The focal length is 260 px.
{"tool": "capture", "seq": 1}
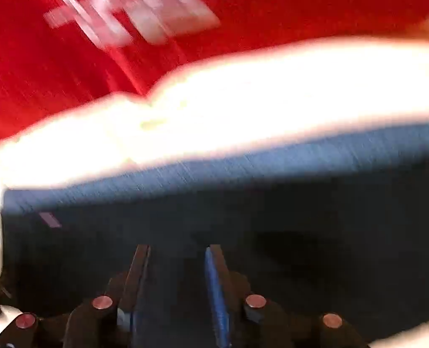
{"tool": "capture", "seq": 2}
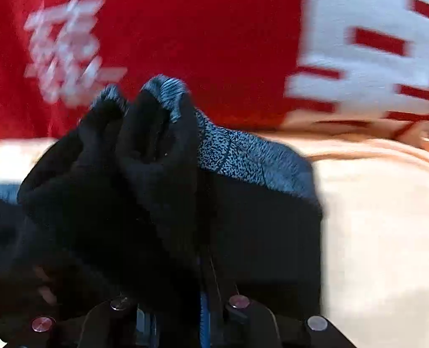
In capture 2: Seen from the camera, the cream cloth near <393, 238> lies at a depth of 0.219 metres.
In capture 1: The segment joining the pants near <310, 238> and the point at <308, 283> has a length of 0.035 metres.
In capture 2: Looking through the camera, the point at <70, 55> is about 0.246 metres away.
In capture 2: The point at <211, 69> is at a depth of 0.240 metres.
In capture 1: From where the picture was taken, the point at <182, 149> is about 0.227 metres away.
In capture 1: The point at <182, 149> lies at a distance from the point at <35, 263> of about 0.234 metres.
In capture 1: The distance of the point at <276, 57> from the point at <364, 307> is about 0.217 metres.
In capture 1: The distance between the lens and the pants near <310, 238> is 0.183 metres.
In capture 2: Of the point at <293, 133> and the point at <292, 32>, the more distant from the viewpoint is the point at <293, 133>.
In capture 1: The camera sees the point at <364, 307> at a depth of 0.158 metres.
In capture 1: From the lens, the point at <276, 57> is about 0.209 metres away.
